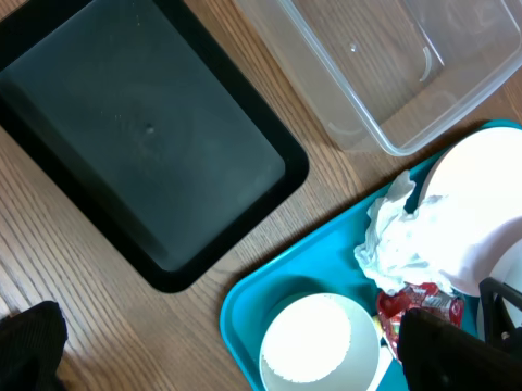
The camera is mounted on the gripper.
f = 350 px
Question: What forward distance along the tool axis separates the fingertips from the black tray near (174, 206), in centimetres? Round it.
Answer: About 24 cm, forward only.

Question: Give the horizontal offset in the image from the fingertips to the black tray. [centimetres] Round it.
Answer: My estimate is 6 cm to the left.

